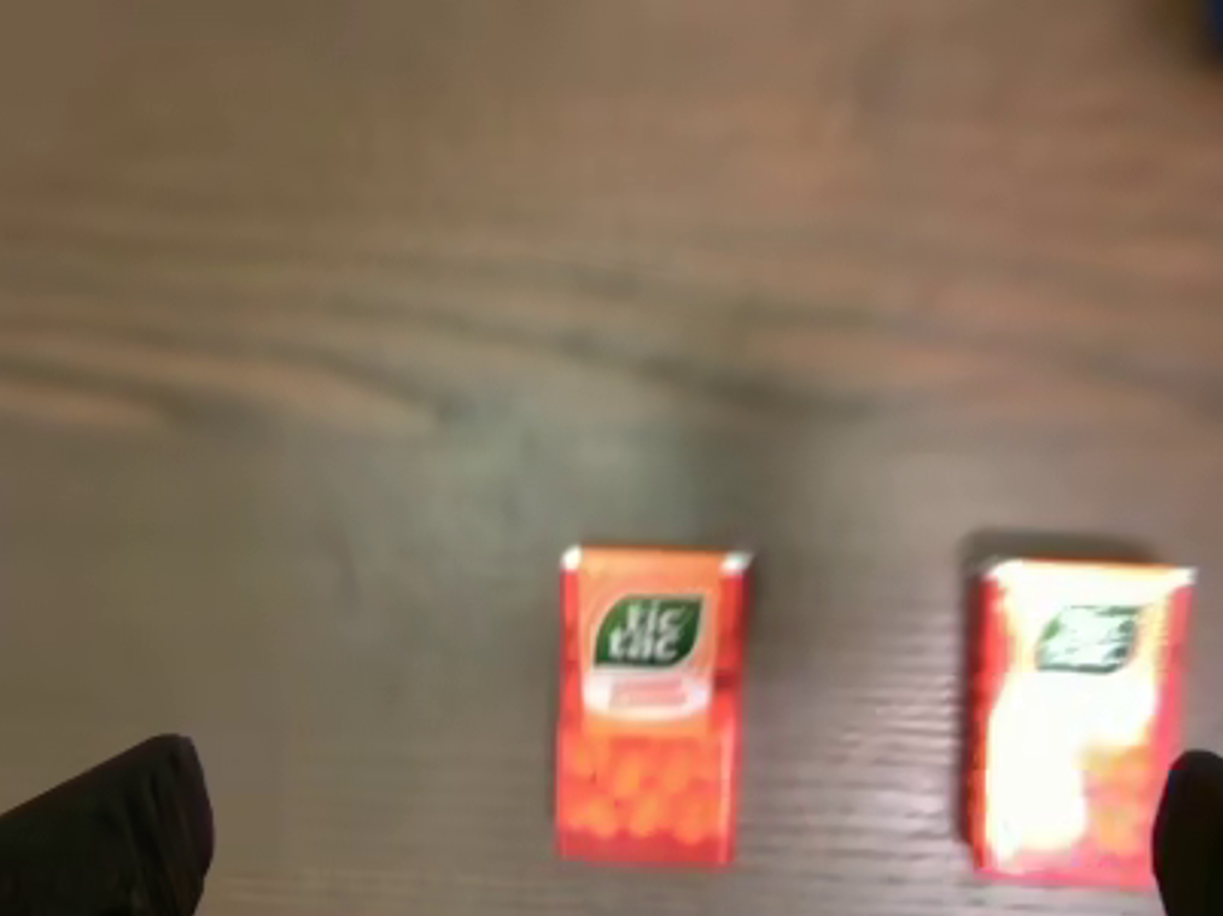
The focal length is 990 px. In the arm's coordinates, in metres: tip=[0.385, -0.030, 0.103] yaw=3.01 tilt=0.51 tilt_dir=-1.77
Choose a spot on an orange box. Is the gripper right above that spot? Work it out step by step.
Orange box: pixel (652, 597)
Where the gripper would land: (675, 647)
Error right in the picture: about -0.005 m
Error up in the picture: about 0.009 m
Picture right, in the arm's axes = (cos(yaw), sin(yaw)) = (cos(3.01), sin(3.01)) = (-0.991, 0.131)
Picture up, in the arm's axes = (-sin(yaw), cos(yaw)) = (-0.131, -0.991)
Move = error right * picture right + error up * picture up = -0.005 * (-0.991, 0.131) + 0.009 * (-0.131, -0.991) = (0.004, -0.010) m
New position = tip + move = (0.385, -0.030) + (0.004, -0.010) = (0.389, -0.040) m
Length of the move = sqrt(0.004^2 + (-0.010)^2) = 0.011 m
Lined up (within 0.02 m)? 0.011 < 0.02, so yes
